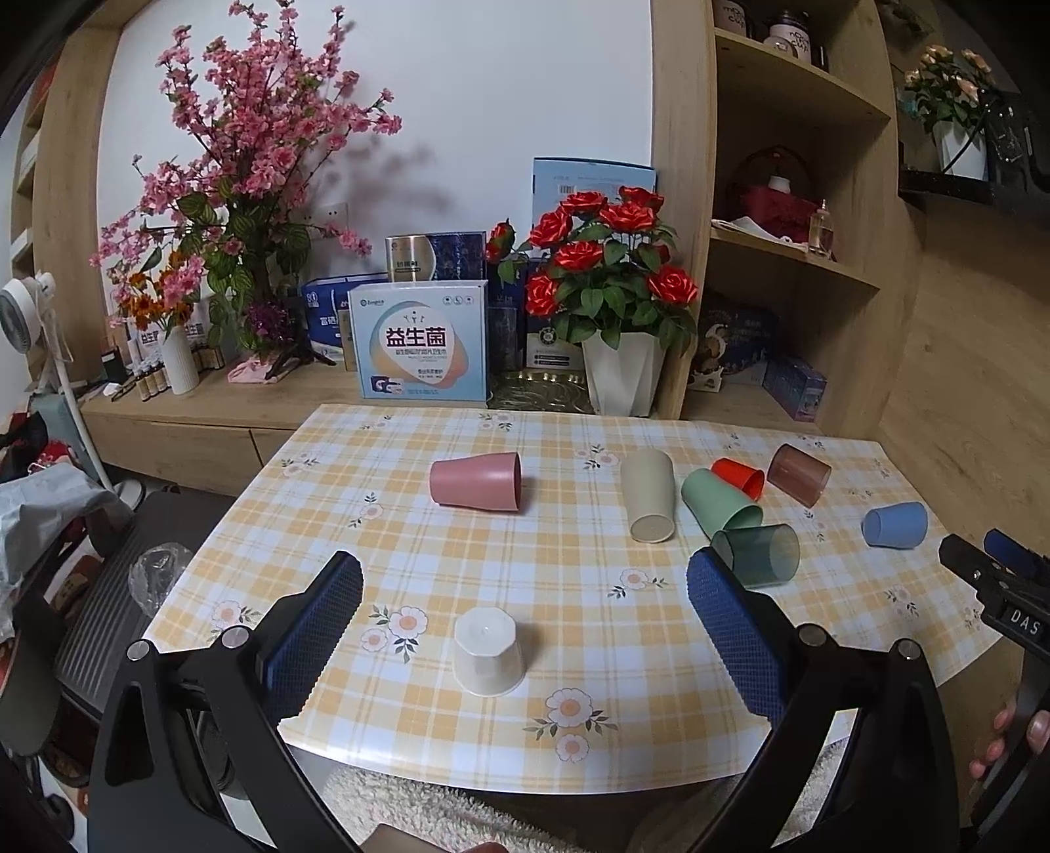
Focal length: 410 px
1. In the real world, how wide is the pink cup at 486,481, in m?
~0.062 m
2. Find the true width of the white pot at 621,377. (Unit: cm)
~13.3 cm
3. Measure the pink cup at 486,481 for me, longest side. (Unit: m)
~0.112 m
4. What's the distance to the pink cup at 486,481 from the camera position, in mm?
~461 mm
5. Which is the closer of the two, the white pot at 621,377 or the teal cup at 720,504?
The teal cup
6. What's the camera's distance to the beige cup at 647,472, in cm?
~47.1 cm
